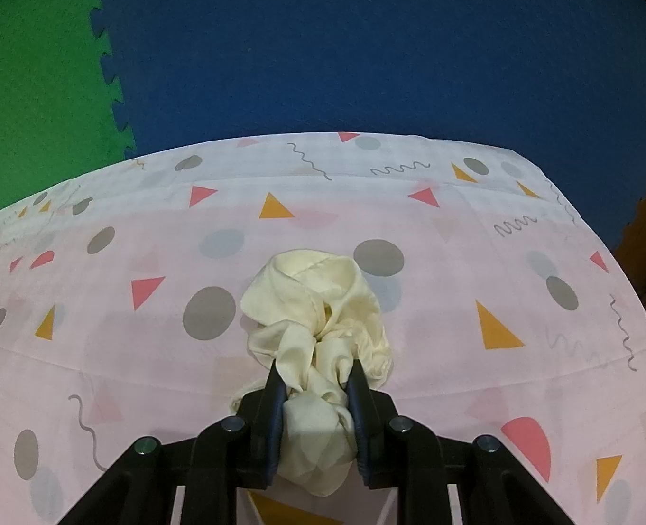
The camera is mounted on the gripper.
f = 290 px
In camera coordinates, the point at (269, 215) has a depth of 0.21 m.
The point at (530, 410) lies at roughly 0.10 m from the camera.
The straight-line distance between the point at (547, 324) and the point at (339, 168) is 0.21 m.
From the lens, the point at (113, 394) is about 0.11 m away.
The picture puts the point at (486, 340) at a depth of 0.13 m.
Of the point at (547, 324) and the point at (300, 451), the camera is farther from the point at (547, 324).
